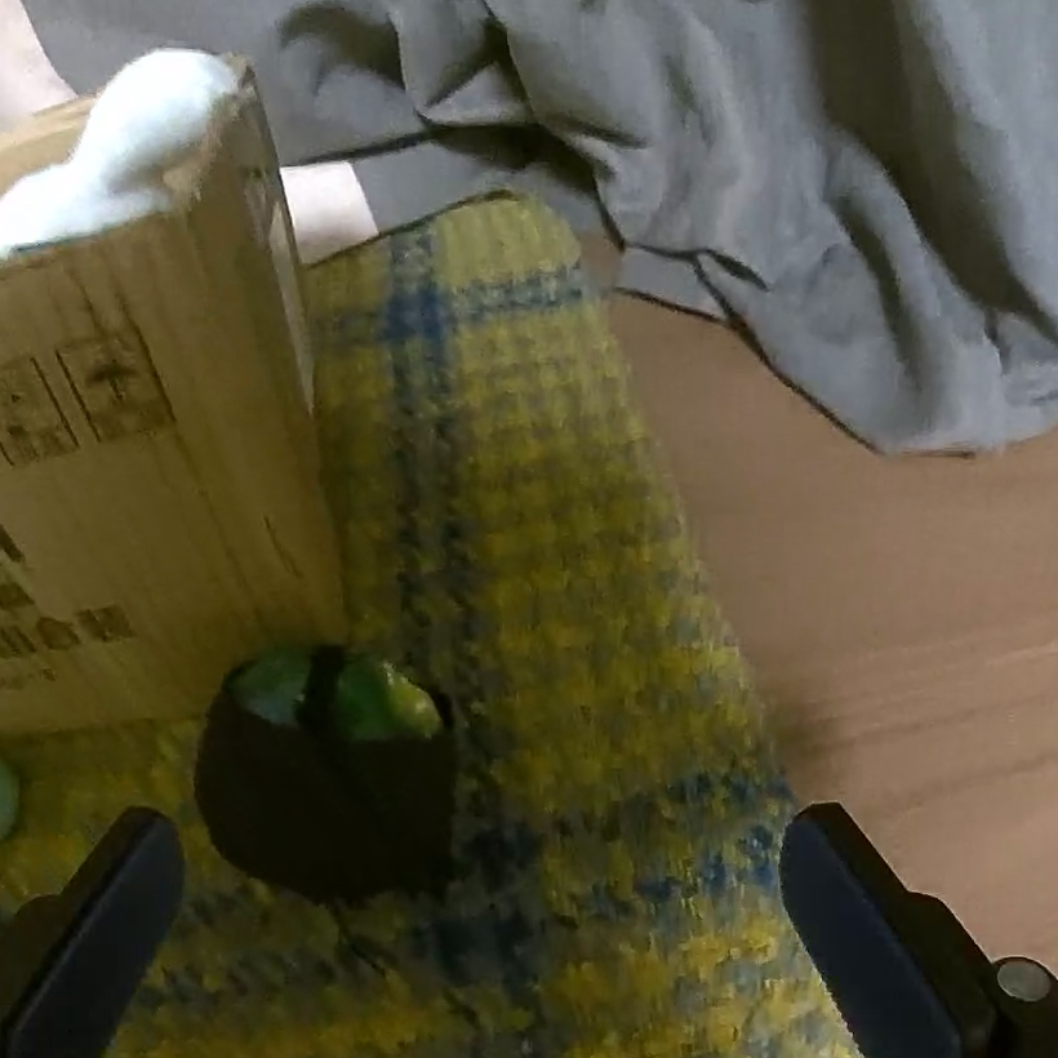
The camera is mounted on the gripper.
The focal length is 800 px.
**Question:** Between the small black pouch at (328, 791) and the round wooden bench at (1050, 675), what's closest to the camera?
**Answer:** small black pouch

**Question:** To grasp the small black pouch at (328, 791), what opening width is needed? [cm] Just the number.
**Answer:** 5.9

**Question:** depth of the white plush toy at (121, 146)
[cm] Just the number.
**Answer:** 14.8

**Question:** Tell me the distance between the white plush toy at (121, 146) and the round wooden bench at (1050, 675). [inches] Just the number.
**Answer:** 12.1

